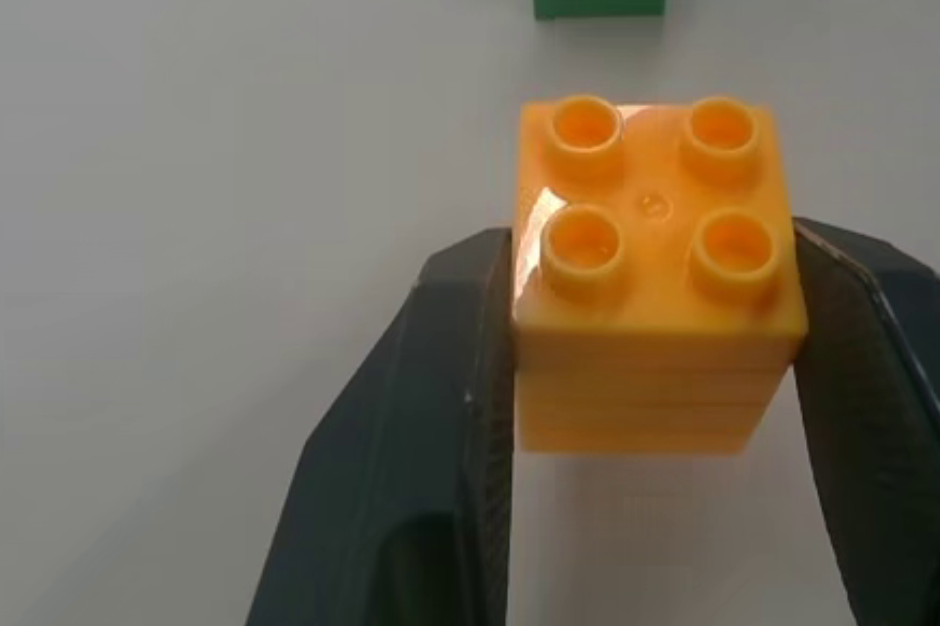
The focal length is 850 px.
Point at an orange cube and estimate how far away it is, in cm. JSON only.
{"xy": [657, 300], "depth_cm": 8.8}
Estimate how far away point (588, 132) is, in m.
0.101
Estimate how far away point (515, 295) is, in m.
0.089
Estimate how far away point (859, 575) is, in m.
0.078
